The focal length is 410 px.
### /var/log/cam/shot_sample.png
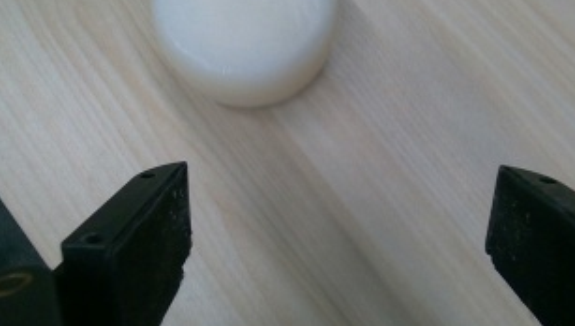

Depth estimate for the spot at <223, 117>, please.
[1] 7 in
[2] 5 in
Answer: [1] 7 in
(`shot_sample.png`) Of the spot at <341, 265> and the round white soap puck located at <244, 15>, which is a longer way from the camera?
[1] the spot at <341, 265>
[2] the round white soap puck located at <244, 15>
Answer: [1] the spot at <341, 265>
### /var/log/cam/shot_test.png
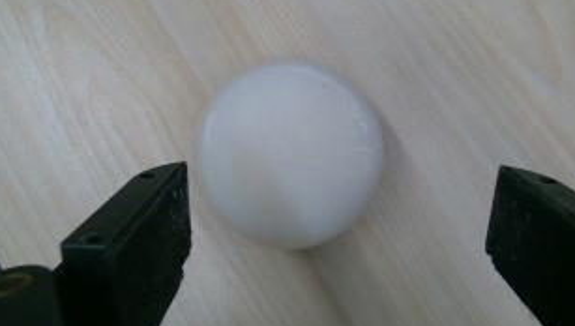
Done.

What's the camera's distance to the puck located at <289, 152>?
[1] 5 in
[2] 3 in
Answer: [1] 5 in
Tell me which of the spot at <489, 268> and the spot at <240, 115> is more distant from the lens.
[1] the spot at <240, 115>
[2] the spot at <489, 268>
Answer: [2] the spot at <489, 268>
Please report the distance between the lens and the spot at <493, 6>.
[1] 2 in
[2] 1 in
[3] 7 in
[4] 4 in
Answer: [3] 7 in
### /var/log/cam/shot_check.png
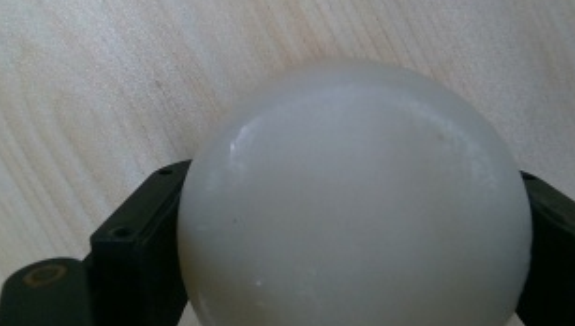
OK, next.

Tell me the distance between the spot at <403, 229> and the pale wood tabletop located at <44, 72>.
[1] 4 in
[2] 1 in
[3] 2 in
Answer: [1] 4 in
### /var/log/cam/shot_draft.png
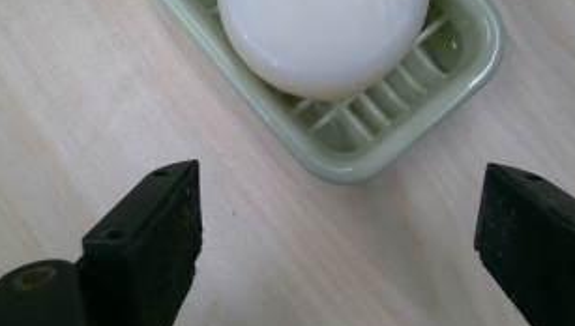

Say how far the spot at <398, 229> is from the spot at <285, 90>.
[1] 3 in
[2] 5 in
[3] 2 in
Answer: [1] 3 in
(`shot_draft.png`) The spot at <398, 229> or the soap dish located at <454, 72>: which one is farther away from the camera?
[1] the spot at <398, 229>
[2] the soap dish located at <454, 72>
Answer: [1] the spot at <398, 229>
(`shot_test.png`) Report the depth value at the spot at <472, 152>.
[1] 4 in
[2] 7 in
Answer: [2] 7 in
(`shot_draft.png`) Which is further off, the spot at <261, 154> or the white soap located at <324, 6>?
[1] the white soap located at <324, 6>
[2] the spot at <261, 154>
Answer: [2] the spot at <261, 154>
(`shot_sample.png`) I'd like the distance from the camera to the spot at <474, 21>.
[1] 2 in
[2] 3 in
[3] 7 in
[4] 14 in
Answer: [3] 7 in
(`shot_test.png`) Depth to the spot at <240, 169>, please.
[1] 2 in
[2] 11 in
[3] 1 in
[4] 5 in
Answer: [4] 5 in
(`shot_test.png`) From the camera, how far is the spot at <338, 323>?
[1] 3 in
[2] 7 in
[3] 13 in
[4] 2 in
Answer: [2] 7 in
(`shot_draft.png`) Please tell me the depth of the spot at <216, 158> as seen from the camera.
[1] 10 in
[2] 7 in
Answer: [2] 7 in
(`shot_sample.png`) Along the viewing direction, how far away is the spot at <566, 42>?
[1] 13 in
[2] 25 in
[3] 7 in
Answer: [3] 7 in
